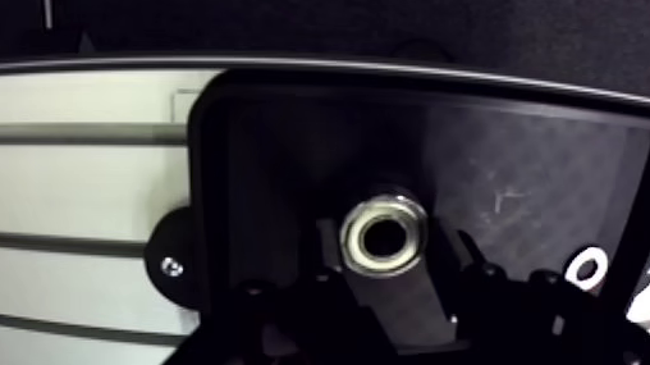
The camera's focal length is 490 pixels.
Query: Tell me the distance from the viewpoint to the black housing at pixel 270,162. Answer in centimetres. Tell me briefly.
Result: Estimated at 17.2 cm.
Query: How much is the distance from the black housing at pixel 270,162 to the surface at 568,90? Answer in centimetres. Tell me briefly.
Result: My estimate is 11.9 cm.
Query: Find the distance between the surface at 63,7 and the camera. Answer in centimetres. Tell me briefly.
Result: 101.7 cm, roughly.
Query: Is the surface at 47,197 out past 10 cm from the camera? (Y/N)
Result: Y
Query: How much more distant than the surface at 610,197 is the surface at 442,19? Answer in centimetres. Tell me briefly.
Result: Around 91.4 cm, I think.
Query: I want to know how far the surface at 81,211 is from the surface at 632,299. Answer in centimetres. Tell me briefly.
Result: It comes to 25.0 cm.
